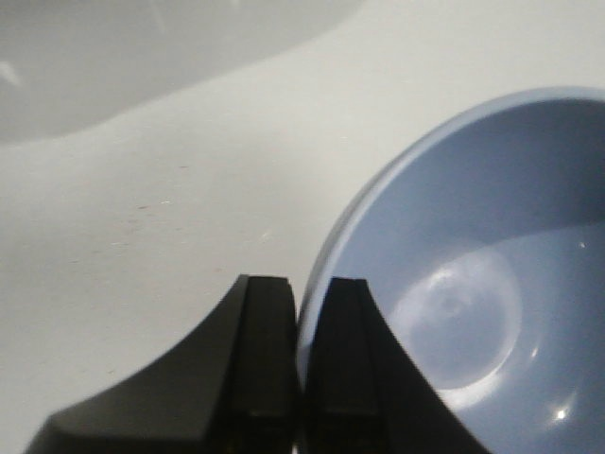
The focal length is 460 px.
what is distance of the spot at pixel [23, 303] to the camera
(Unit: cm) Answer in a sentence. The spot at pixel [23, 303] lies at roughly 25.4 cm from the camera.
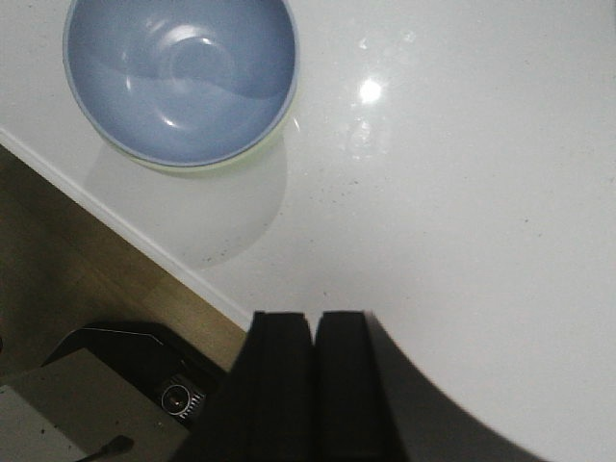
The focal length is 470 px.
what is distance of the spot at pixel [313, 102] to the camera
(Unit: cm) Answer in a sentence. The spot at pixel [313, 102] lies at roughly 35.3 cm from the camera.
